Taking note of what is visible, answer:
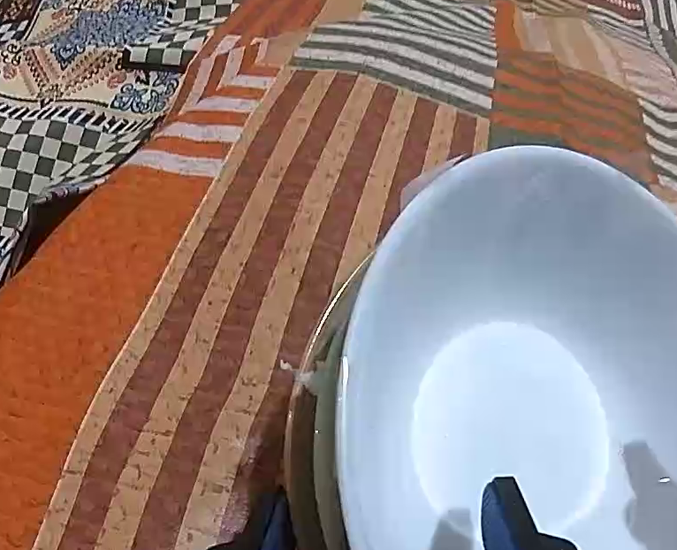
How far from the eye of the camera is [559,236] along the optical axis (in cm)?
14.1

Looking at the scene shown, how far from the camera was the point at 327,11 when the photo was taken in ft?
1.466

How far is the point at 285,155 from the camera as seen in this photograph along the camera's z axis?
0.254 metres

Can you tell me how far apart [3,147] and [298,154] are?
271mm

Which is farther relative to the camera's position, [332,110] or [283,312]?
[332,110]

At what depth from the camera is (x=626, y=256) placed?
0.143 meters

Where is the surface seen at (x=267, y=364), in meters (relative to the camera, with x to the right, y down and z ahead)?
(-0.025, 0.031, 0.187)

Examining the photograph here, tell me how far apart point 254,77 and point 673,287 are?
245 millimetres

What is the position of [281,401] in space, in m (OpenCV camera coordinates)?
(-0.020, 0.042, 0.179)

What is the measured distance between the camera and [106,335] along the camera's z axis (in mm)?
188

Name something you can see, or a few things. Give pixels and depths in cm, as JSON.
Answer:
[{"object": "white bowl", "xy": [551, 359], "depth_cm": 15.1}]

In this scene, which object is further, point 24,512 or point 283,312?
point 283,312

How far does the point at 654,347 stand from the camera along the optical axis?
0.146 m

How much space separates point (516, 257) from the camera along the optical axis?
141mm

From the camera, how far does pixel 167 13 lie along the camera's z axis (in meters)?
0.454

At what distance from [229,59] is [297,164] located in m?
0.160

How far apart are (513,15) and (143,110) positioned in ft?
1.156

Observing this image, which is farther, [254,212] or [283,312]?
[254,212]
